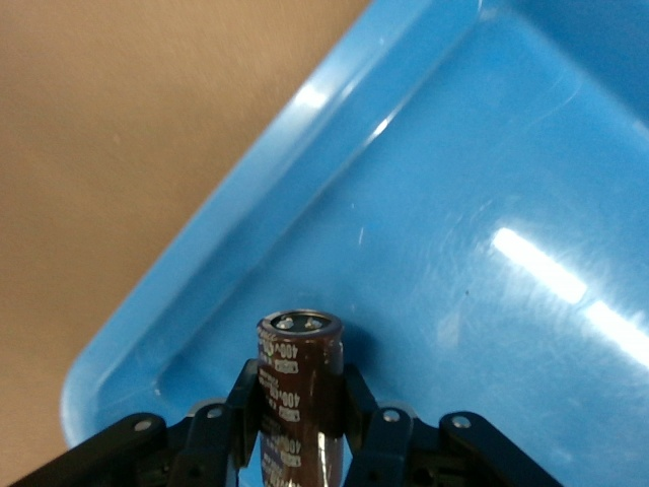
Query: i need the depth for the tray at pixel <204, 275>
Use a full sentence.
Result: From the viewpoint of this photo, the tray at pixel <204, 275> is 143 millimetres away.
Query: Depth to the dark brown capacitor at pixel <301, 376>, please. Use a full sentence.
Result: The distance between the lens and the dark brown capacitor at pixel <301, 376> is 126 millimetres.
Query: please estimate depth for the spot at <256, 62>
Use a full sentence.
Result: In camera coordinates, the spot at <256, 62> has a depth of 158 millimetres.
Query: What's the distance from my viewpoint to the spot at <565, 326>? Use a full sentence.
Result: Seen from the camera, the spot at <565, 326> lies at a depth of 149 millimetres.
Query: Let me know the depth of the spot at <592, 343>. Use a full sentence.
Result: Seen from the camera, the spot at <592, 343> lies at a depth of 149 millimetres.
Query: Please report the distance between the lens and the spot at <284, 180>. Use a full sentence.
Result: The distance between the lens and the spot at <284, 180> is 134 millimetres.
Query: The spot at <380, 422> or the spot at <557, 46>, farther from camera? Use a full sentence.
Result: Between the spot at <380, 422> and the spot at <557, 46>, the one lying at greater depth is the spot at <557, 46>.
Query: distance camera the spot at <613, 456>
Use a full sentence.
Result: The z-distance from the camera to the spot at <613, 456> is 152 millimetres.
